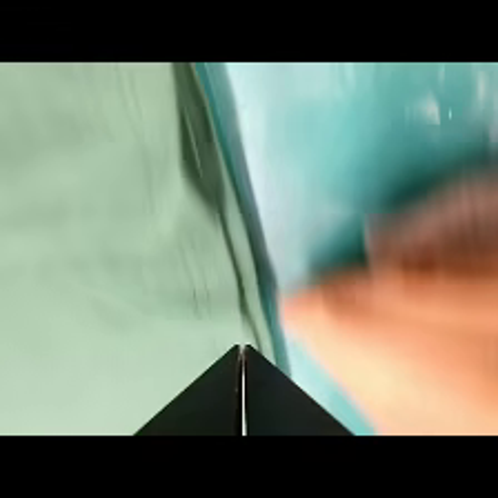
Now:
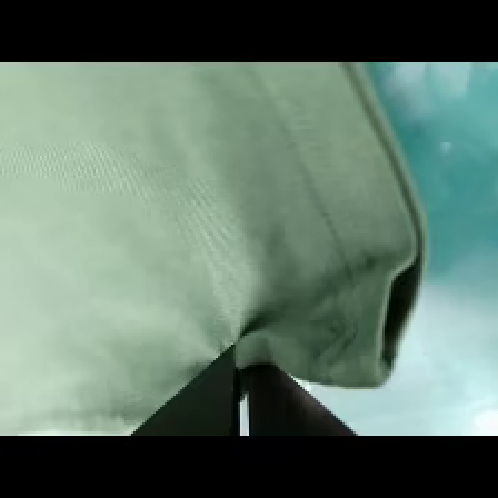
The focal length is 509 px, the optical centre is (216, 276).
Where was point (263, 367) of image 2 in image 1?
on the gripper
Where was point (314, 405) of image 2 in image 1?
on the gripper
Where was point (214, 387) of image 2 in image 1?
on the gripper
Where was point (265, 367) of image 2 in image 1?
on the gripper
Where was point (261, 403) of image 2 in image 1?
on the gripper
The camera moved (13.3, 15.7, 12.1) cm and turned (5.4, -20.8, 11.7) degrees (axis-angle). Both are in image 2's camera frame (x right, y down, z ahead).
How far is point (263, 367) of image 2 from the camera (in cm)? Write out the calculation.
Match in image 1: it moves with the camera, so can't triangulate
Depth: about 17.0 cm
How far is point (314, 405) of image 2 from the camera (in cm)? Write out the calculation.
Match in image 1: it moves with the camera, so can't triangulate
Depth: about 14.2 cm
